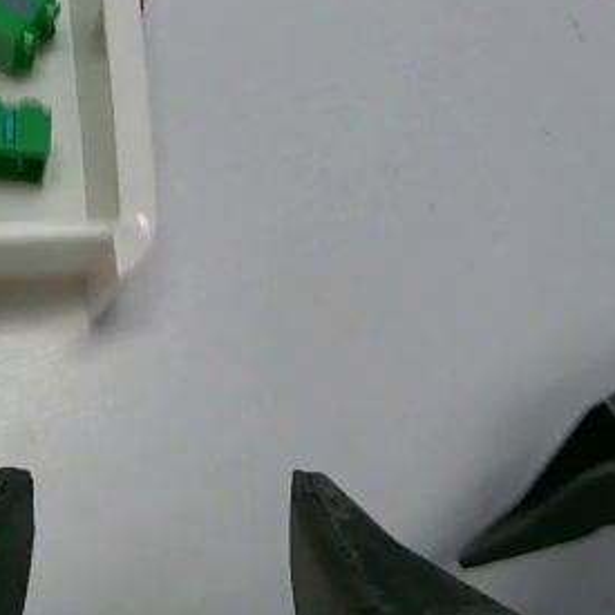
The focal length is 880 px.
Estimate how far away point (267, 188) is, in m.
0.40
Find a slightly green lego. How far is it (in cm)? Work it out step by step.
Position in the image: (10, 137)
Opposite edges: (4, 181), (12, 105)
Size in pixels = sqrt((12 - 4)^2 + (181 - 105)^2) = 76 px
Physical size ≈ 3.1 cm
Depth = focal length * physical size / size in pixels = 880 * 3.1 / 76 = 35.9 cm
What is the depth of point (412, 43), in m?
0.43
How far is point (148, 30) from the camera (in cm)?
39.8
